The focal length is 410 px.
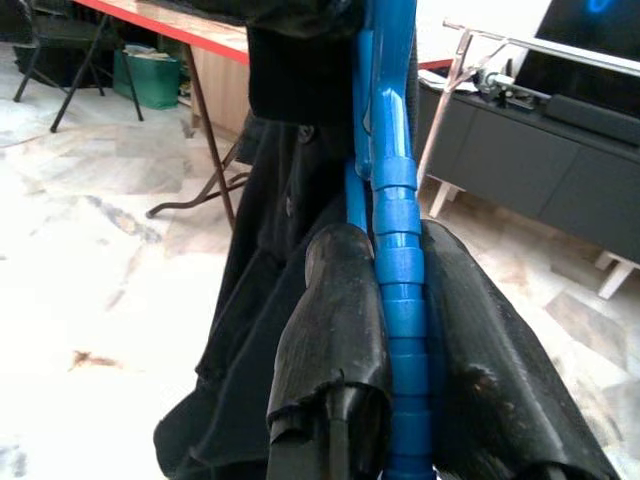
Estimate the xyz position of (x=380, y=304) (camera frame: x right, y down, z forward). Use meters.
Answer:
(0.009, 0.011, 0.065)

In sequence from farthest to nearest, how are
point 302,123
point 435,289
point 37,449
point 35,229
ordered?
point 35,229, point 37,449, point 302,123, point 435,289

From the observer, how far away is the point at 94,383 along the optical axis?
2.921 ft

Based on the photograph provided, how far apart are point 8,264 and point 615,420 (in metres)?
1.689

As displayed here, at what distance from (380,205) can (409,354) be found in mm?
28

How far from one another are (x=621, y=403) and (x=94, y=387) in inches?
53.51

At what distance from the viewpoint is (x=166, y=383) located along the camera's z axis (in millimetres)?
923

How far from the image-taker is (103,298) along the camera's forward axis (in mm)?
1079

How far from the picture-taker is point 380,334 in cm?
5.8

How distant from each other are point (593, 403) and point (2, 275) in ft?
5.348

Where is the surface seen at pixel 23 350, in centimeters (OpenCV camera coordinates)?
(-68.0, 26.0, 92.0)

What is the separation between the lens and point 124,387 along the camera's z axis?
89.7cm

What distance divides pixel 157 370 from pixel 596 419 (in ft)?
3.680

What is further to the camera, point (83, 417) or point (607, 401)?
point (607, 401)

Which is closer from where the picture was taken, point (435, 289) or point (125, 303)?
point (435, 289)

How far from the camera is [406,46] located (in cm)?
8.5

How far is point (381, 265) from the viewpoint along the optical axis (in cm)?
7.2

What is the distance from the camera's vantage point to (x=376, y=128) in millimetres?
86

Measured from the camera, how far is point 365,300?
6.3 cm

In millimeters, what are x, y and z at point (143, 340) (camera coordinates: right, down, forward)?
(-440, 258, 1000)

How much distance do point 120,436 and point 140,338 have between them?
24.5 centimetres

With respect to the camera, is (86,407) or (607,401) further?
(607,401)

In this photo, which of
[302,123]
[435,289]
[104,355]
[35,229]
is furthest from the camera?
[35,229]
